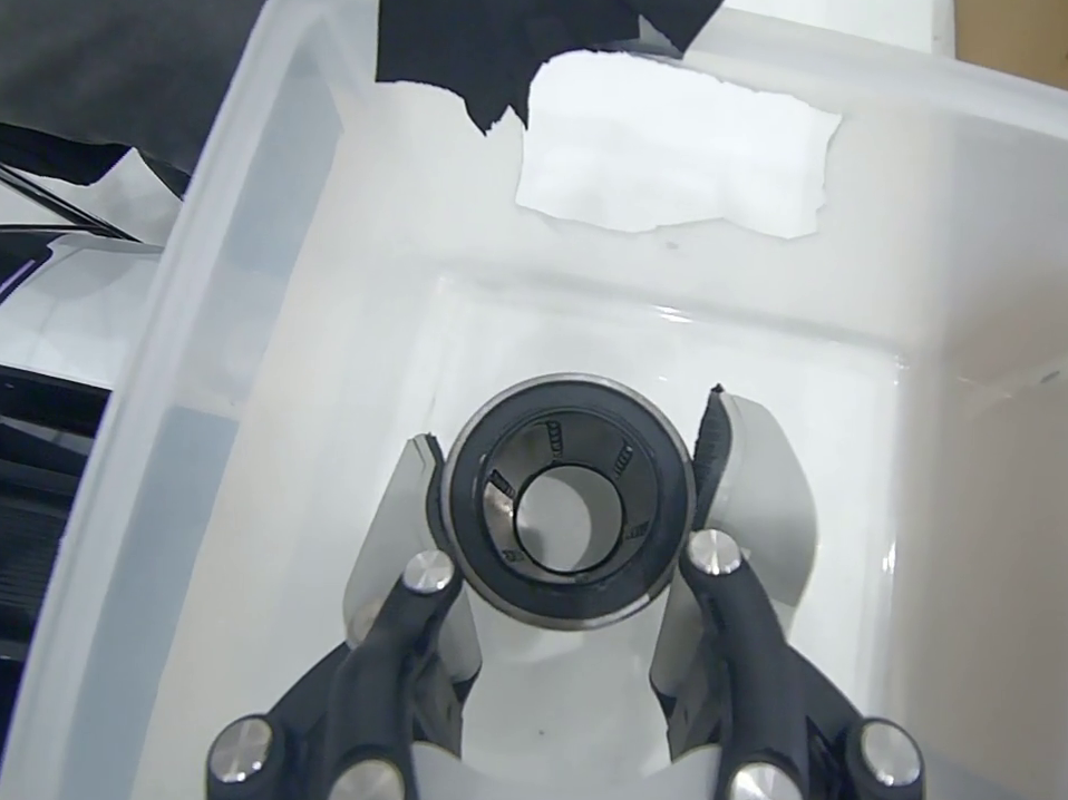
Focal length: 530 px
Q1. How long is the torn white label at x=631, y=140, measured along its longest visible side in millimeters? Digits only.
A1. 71

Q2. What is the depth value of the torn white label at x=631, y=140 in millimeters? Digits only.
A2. 122

